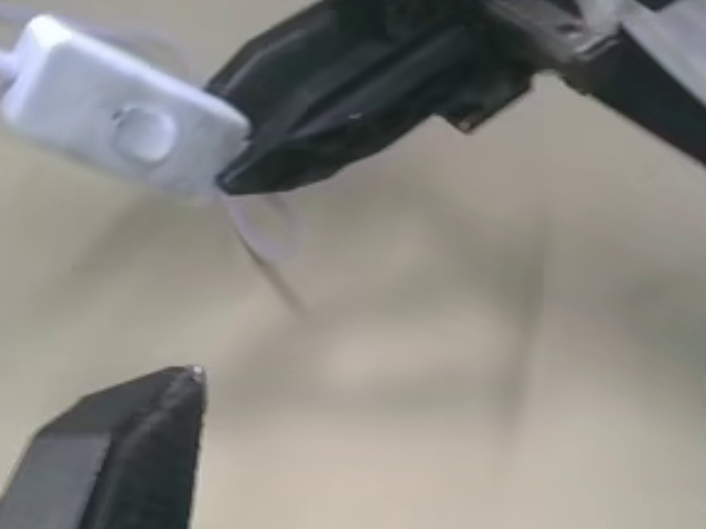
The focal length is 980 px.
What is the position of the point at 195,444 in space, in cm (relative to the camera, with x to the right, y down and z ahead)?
(-1.6, 1.8, 9.8)

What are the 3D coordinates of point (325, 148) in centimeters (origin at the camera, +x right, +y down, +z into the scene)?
(-0.7, -3.1, 26.5)

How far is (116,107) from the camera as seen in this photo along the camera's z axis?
225mm

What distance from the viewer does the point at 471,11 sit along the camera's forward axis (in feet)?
0.88

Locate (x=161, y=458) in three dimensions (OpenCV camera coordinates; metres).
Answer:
(-0.017, 0.017, 0.084)

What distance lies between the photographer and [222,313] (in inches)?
12.93

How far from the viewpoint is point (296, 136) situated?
0.850 feet

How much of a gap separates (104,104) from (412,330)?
0.581ft

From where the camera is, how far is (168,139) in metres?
0.24

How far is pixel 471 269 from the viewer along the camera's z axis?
41.6 centimetres

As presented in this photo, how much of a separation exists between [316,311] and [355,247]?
49 mm

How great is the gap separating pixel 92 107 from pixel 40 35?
0.77 inches

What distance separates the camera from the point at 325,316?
13.88 inches

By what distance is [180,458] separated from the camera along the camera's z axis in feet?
0.30

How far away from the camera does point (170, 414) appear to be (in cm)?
8.7
